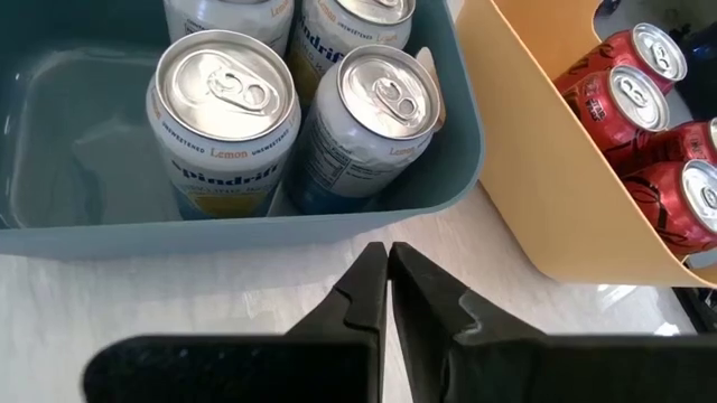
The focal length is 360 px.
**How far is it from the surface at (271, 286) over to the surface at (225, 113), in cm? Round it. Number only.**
15

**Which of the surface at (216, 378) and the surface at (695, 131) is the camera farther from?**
surface at (695, 131)

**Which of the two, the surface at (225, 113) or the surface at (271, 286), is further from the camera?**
surface at (271, 286)

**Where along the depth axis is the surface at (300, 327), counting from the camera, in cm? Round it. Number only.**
6

